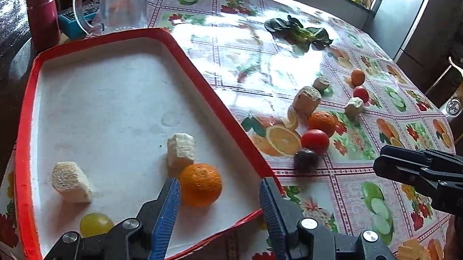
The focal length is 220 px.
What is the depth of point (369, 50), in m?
0.52
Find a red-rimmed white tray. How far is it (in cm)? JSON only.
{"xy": [105, 102], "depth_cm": 22.0}
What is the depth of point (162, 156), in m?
0.19
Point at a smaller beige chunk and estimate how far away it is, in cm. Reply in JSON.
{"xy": [70, 182], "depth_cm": 12.5}
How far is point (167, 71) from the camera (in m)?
0.28
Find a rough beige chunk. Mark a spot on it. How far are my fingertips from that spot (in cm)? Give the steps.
Where the fingertips would meet: at (219, 183), depth ~ 13.1 cm
Rough beige chunk: at (180, 146), depth ~ 17.7 cm
Forward = object depth - fingertip depth = 17.7 - 13.1 = 4.6 cm
Right of the fingertips ~ -3.2 cm
Down from the fingertips ~ -1.9 cm
Total distance = sqrt(forward**2 + right**2 + down**2) = sqrt(4.6**2 + (-3.2)**2 + (-1.9)**2) = 5.9 cm
